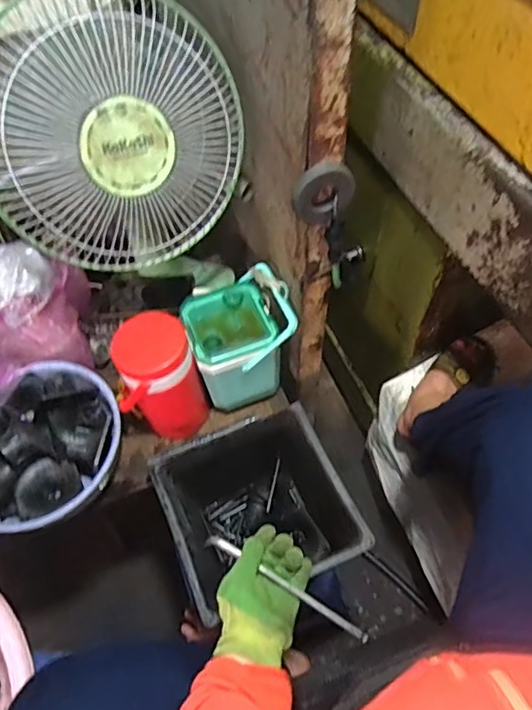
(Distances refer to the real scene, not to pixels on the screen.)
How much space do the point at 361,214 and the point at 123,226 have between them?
0.44m

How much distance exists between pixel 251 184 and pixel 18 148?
0.35 metres

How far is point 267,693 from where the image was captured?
44.8 cm

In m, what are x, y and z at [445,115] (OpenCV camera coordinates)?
(0.223, -0.297, 0.659)

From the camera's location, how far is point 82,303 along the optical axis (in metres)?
0.95

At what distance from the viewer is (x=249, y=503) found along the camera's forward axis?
915 millimetres

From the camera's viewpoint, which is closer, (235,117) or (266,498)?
(235,117)

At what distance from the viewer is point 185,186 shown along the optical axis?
763 mm

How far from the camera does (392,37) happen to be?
0.73 metres

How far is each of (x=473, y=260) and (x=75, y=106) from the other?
0.52 metres

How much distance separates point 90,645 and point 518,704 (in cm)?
107.2

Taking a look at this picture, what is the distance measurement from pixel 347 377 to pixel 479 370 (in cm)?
39.5

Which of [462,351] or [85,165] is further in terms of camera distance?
[462,351]

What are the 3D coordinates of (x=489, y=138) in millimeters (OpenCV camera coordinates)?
(258, -251, 615)

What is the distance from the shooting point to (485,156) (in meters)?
0.61

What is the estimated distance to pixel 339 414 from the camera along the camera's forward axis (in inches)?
54.46

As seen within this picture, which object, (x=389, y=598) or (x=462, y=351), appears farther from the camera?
(x=389, y=598)

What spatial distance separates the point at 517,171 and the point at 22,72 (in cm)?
55.7

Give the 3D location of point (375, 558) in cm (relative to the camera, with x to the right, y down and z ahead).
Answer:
(23.8, 44.1, 115.4)

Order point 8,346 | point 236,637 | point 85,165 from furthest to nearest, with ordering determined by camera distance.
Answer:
1. point 8,346
2. point 85,165
3. point 236,637

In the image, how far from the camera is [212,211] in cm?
78.9

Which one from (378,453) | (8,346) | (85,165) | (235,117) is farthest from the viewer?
(378,453)

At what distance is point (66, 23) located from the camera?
0.58 metres
